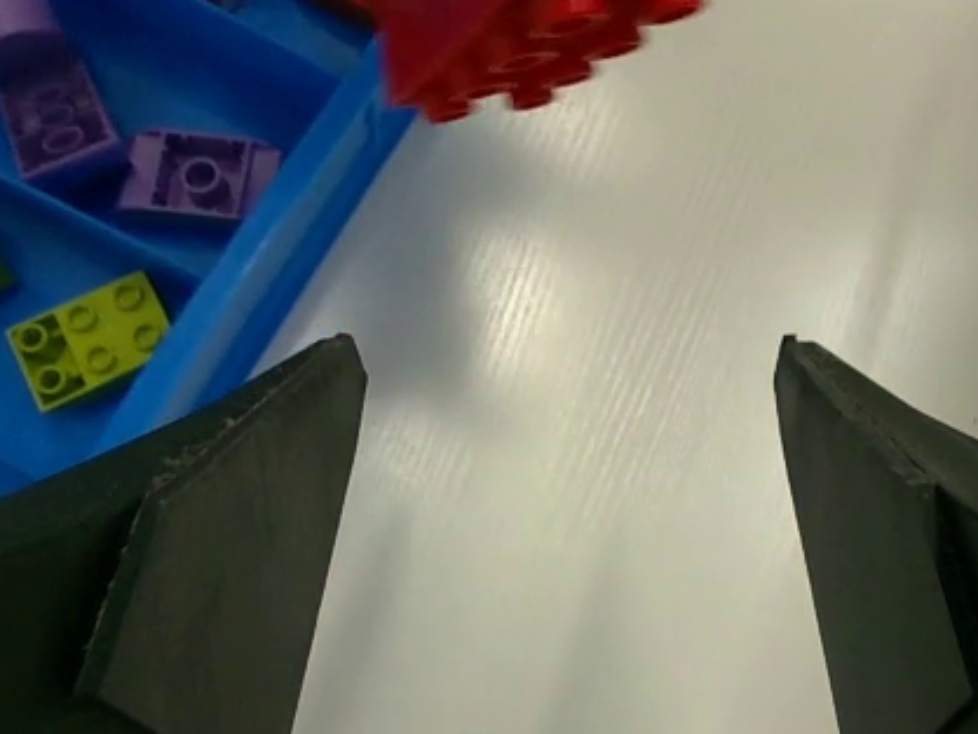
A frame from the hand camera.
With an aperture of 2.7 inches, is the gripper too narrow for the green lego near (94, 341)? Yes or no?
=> No
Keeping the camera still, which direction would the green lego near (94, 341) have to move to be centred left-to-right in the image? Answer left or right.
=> right
